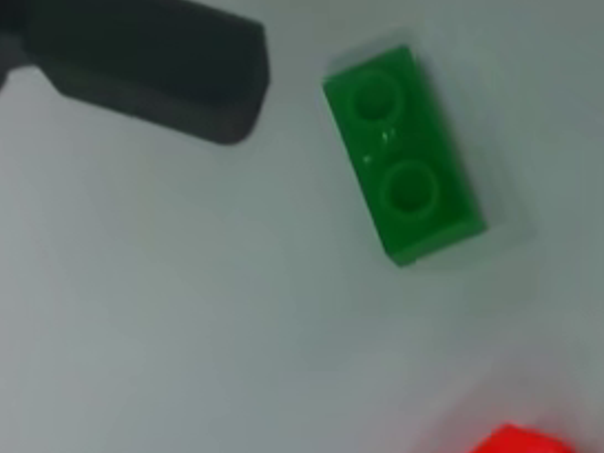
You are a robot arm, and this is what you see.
(1) How much is the width of the green flat block, in centimetres?
Solution: Roughly 1.6 cm.
(2) Check the length of the green flat block. (Unit: centimetres)
Solution: Roughly 3.3 cm.
